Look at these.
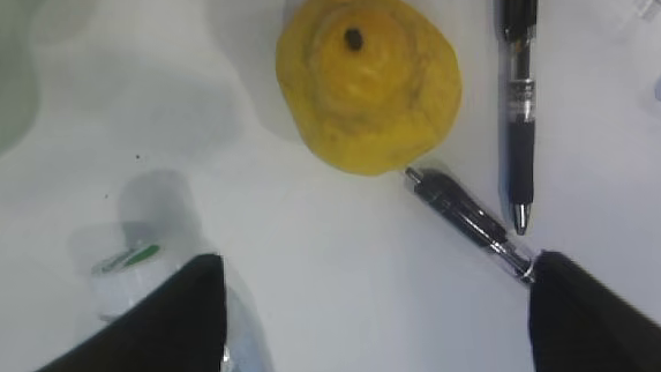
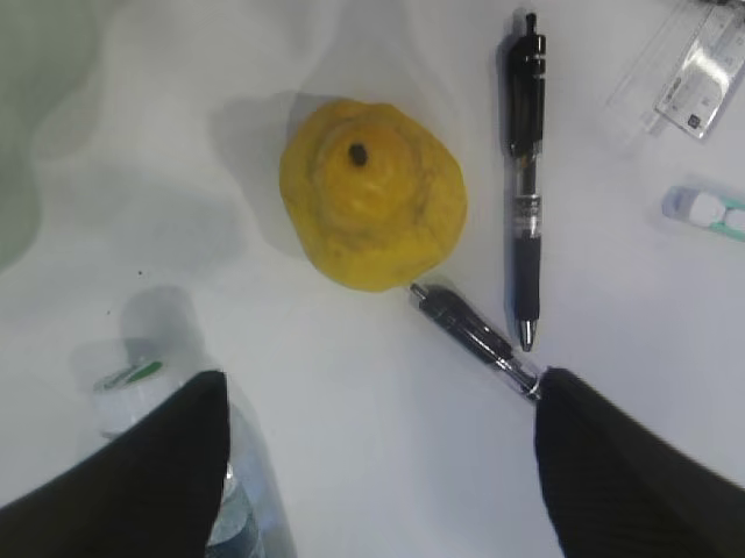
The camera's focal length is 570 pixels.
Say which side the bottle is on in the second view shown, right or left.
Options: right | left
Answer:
left
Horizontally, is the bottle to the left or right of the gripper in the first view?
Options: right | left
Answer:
left
